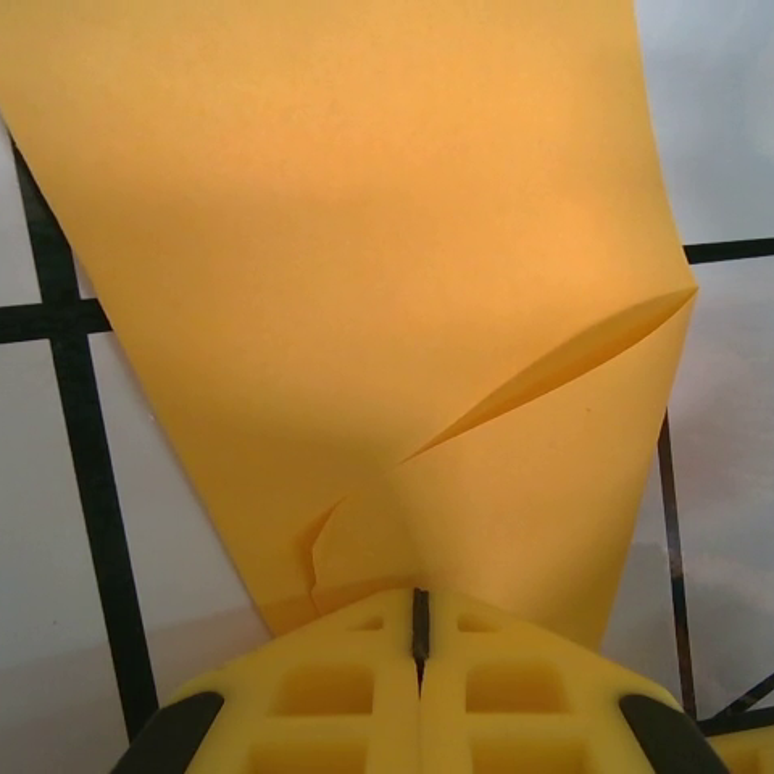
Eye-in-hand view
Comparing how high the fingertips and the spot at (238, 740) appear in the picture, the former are higher.
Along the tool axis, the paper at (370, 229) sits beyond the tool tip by 2.4 cm.
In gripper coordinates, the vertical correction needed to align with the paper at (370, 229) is 5.2 cm up.
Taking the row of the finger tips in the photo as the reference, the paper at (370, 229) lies above it.
